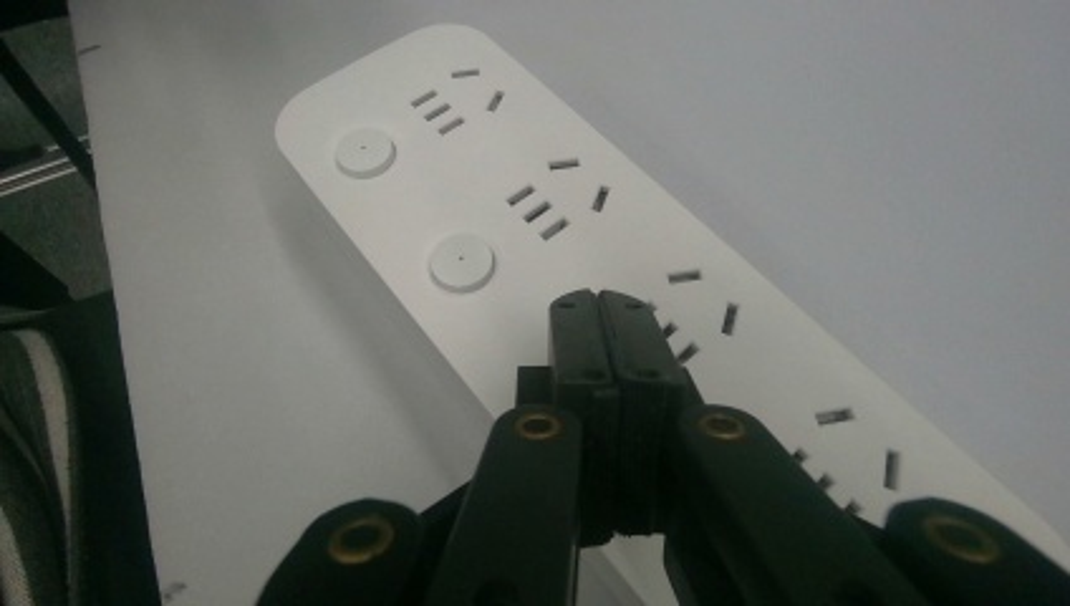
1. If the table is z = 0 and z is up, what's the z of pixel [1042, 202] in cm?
Its height is 0.0 cm.
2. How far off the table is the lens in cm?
It's 14.3 cm up.
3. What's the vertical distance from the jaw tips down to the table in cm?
I'd estimate 3.9 cm.
